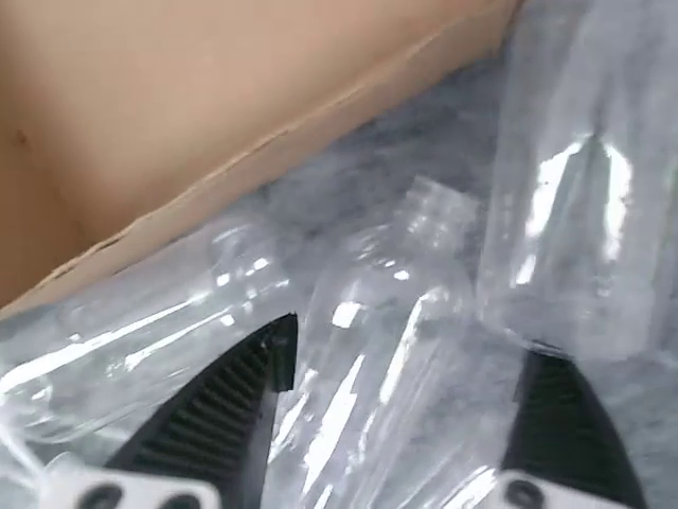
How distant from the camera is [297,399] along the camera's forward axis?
0.176 meters

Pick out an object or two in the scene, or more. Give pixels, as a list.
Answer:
- clear uncapped plastic bottles (371, 330)

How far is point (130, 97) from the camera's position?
0.172 meters

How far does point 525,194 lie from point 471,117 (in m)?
0.027

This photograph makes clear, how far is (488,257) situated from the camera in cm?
14.7

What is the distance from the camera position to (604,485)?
0.080 meters

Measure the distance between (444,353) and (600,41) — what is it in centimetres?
9.9

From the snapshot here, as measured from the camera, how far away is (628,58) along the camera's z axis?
0.125 metres

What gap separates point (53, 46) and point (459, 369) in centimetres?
18.2

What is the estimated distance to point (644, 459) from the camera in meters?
0.149

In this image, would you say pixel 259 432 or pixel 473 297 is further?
pixel 473 297

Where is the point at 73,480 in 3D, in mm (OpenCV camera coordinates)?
(-38, 33, 70)

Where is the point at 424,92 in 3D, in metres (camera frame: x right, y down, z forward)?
(0.026, -0.046, 0.140)

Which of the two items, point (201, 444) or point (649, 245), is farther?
point (649, 245)

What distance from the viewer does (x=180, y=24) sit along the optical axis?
0.161 meters

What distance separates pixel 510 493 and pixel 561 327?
0.271 ft

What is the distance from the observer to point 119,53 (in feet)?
0.554
